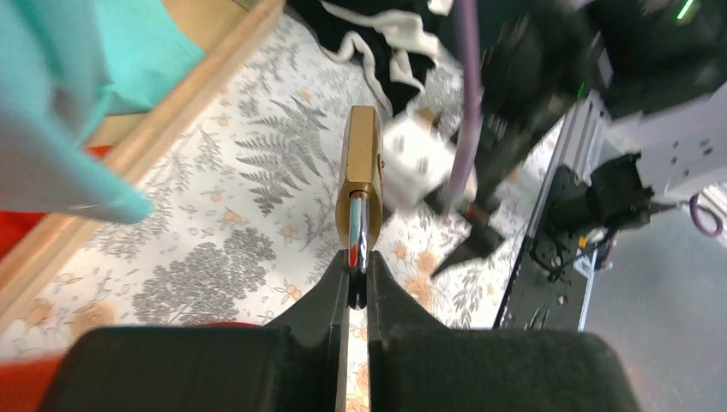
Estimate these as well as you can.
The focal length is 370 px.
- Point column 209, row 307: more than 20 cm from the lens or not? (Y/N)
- Y
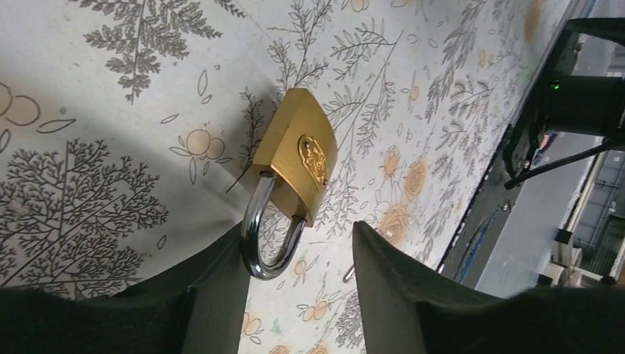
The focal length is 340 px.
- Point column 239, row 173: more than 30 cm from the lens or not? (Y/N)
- N
